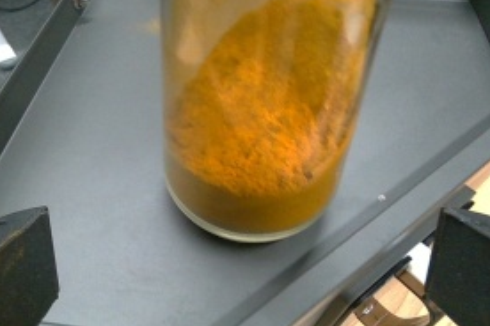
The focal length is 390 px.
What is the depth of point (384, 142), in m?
0.190
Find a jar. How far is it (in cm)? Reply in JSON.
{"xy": [267, 45], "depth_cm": 10.0}
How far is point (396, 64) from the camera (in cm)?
22.2
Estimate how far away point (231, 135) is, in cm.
11.9
